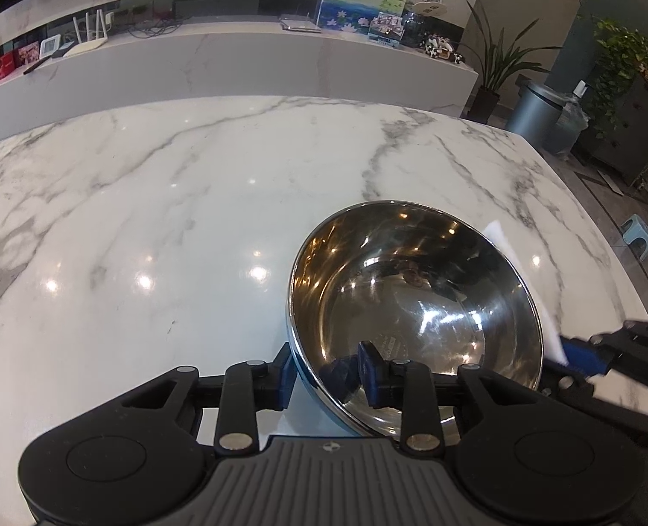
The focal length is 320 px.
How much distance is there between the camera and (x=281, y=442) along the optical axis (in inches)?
2.35

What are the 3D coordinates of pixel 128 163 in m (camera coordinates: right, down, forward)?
(-0.192, -0.100, 0.261)

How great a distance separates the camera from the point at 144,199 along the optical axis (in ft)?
0.771

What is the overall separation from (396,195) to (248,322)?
0.183m

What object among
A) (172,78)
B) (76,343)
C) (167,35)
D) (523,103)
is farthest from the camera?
(523,103)

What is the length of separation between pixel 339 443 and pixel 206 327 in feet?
0.467

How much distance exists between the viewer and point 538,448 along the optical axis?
47mm

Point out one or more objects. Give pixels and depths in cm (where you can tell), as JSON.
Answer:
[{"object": "cloth", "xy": [520, 271]}, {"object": "small blue stool", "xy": [642, 233]}, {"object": "grey bin", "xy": [537, 113], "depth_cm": 126.5}, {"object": "white marble table", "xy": [153, 203], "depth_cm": 23.4}, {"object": "steel bowl", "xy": [413, 297], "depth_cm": 17.2}]

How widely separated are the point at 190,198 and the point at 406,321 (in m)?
0.193

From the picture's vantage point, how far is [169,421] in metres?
0.062

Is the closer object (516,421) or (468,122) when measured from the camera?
(516,421)

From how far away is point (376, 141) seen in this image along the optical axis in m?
0.349

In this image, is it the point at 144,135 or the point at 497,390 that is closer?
the point at 497,390

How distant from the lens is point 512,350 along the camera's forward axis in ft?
0.455

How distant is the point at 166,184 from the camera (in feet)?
0.818

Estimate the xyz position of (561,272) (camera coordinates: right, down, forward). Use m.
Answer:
(0.261, 0.008, 0.279)

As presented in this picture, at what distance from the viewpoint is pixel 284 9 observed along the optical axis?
1.147m

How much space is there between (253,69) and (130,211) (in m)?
1.160
